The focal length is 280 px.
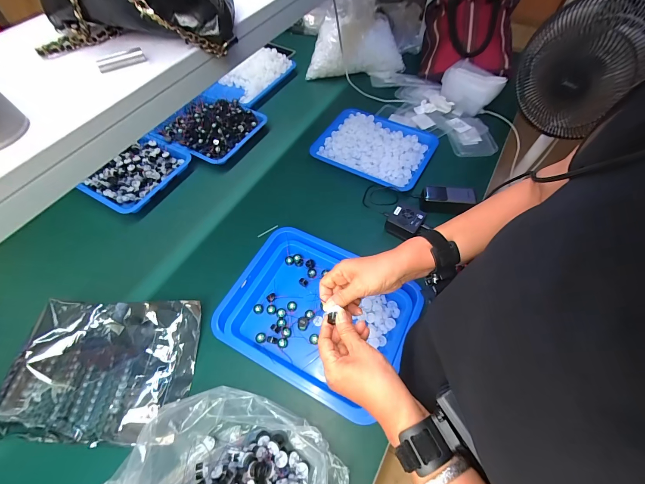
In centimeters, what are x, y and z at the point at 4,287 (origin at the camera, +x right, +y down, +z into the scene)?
(-74.8, 10.8, 65.1)

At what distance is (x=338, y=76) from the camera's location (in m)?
1.021

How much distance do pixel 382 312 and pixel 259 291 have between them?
0.895ft

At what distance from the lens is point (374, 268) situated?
37.2 cm

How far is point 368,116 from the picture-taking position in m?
0.880

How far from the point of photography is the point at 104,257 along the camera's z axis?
0.738 meters

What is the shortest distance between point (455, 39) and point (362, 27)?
1.156ft

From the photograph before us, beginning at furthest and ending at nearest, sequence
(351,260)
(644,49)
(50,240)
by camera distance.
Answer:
(50,240) → (644,49) → (351,260)

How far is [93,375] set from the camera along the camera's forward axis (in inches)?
20.67

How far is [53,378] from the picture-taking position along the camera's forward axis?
1.708ft

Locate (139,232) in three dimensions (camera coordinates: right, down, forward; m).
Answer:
(-0.508, -0.026, 0.767)

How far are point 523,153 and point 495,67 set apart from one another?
310 mm

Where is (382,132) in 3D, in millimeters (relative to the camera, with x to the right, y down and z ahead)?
(187, -339, 859)

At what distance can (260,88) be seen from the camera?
3.169 feet

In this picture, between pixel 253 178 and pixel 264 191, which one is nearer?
pixel 264 191

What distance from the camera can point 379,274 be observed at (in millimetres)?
367

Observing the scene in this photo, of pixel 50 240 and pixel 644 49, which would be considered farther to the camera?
pixel 50 240

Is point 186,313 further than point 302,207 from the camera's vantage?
No

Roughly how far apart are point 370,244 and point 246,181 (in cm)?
46.5

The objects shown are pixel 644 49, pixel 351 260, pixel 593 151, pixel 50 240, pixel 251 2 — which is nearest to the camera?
pixel 593 151

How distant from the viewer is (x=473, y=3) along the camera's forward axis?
2.989 feet

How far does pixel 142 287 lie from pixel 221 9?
706mm

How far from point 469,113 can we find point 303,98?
573 mm
